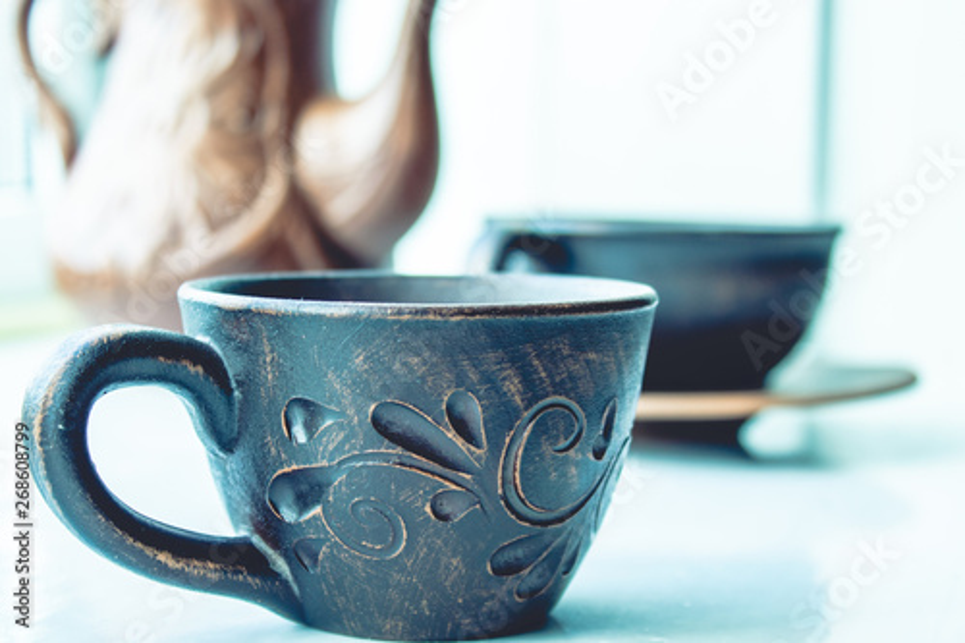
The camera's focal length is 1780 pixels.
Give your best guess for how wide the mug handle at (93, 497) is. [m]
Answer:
0.039 metres
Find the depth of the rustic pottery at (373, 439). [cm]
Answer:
32.7 centimetres
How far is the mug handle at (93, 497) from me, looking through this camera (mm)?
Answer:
323 millimetres
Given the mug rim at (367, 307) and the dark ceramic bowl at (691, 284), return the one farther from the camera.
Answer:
The dark ceramic bowl
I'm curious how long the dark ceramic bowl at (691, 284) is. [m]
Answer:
0.097 metres
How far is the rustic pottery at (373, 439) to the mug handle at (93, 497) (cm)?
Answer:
5.2 centimetres
